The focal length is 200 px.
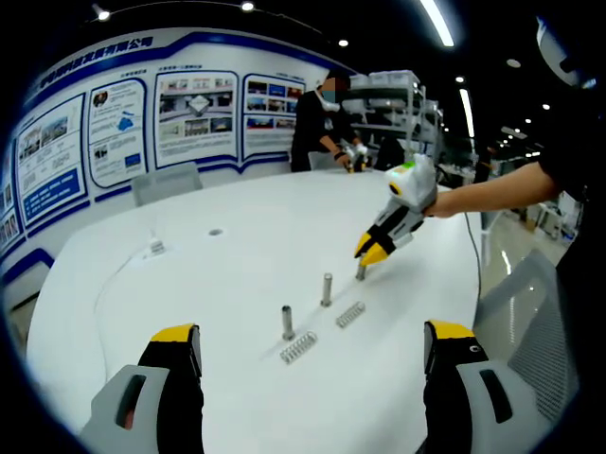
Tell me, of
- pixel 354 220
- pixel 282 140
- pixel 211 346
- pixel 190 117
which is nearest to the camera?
pixel 211 346

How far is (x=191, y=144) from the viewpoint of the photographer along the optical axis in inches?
66.45

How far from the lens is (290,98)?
2254mm

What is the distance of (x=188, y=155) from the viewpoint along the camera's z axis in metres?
1.719

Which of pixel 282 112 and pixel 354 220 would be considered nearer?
pixel 354 220

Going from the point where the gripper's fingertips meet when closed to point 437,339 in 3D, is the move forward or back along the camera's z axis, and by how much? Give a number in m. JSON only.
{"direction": "back", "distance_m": 0.043}

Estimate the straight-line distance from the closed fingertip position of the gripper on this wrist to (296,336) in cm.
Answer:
15.3

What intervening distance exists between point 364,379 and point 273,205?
0.626 metres

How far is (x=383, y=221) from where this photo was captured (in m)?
0.332

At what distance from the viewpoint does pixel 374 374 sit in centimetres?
18.7

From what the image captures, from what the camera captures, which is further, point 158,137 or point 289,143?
point 289,143

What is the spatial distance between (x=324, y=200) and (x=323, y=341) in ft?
2.022

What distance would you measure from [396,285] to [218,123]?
7.387ft

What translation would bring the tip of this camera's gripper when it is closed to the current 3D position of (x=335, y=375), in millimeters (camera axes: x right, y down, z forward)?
(28, 110, 75)

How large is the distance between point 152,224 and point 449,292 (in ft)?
2.803

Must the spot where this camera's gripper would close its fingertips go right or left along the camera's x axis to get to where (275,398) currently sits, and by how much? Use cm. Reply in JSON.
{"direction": "left", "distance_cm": 4.0}

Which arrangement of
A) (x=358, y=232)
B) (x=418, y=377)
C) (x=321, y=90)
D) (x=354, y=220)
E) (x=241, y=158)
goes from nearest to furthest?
(x=418, y=377) → (x=358, y=232) → (x=354, y=220) → (x=321, y=90) → (x=241, y=158)

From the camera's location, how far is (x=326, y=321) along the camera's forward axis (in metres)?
0.269

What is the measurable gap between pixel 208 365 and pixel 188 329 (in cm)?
16.6

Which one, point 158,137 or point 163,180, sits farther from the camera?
point 158,137

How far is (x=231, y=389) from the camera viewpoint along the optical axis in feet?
0.532

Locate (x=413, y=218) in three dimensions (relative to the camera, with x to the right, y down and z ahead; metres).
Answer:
(0.165, -0.020, 0.286)

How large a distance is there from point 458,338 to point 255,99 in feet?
8.483

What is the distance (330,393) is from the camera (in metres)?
0.167

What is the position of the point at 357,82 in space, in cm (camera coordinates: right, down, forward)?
(65.4, -199.9, 208.9)

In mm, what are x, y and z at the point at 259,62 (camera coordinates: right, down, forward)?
(-593, -2059, 1745)

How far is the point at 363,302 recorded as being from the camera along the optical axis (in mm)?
303
